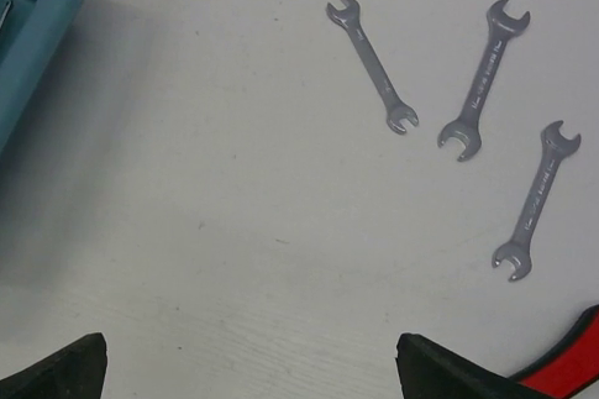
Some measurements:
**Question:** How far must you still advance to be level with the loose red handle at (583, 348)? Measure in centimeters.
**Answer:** The loose red handle at (583, 348): 10.1 centimetres.

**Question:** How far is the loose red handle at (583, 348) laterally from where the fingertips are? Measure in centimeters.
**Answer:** Approximately 23.4 centimetres right.

